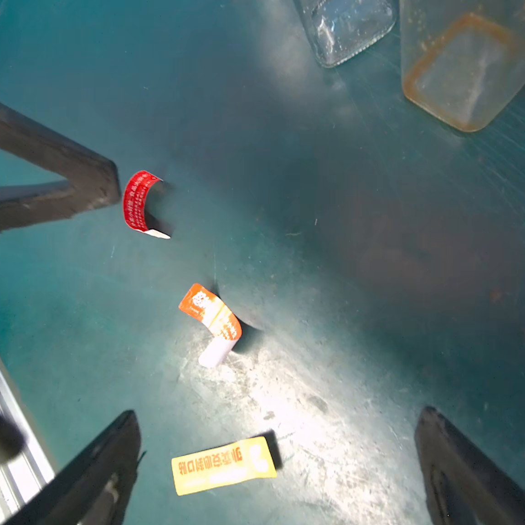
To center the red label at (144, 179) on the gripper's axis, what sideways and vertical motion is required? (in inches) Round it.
Move 4 in left and 1 in up.
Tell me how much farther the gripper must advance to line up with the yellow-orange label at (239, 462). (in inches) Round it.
2 in from the fingertips.
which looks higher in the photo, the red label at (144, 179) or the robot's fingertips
In the photo, the red label at (144, 179) appears higher than the robot's fingertips.
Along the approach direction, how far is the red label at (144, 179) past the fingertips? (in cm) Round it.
Looks like 19 cm.
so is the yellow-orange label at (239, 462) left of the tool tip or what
yes
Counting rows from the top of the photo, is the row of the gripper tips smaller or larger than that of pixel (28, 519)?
The row number is smaller for the gripper tips.
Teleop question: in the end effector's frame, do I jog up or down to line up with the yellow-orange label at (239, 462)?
Move down.
